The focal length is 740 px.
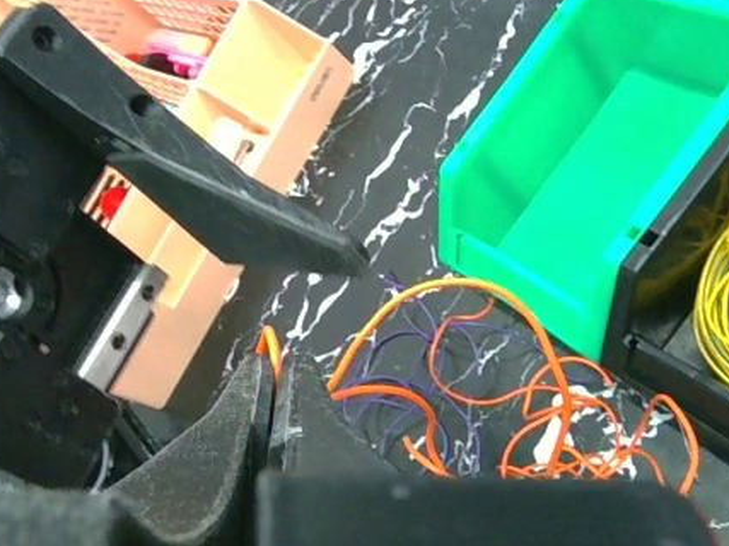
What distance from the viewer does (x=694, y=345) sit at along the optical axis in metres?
0.378

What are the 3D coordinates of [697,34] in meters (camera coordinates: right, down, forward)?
(0.170, -0.122, 0.391)

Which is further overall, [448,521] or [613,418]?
[613,418]

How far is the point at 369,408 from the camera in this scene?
1.584 feet

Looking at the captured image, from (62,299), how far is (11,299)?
18mm

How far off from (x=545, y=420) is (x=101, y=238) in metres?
0.270

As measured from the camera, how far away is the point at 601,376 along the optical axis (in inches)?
16.04

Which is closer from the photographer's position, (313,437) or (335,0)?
(313,437)

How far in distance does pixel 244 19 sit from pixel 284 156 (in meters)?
0.112

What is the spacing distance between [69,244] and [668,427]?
30.0 centimetres

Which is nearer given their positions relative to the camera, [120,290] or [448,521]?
[448,521]

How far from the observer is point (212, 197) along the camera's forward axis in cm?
21.2

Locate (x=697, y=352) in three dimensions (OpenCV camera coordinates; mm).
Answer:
(164, 39, 375)

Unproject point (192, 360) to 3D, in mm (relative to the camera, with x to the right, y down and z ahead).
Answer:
(-141, 72, 595)

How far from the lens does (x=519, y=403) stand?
0.427m

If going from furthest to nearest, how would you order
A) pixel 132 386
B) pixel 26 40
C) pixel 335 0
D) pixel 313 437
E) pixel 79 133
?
pixel 335 0 > pixel 132 386 > pixel 79 133 > pixel 26 40 > pixel 313 437

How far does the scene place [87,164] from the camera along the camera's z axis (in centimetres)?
22.7

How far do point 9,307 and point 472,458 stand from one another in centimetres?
28.7

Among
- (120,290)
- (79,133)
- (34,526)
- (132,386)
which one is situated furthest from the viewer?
(132,386)

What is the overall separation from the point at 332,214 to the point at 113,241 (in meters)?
0.329

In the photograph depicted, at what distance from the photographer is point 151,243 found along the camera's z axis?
1.901 ft

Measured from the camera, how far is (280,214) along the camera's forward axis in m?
0.209

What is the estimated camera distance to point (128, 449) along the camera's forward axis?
58.4cm
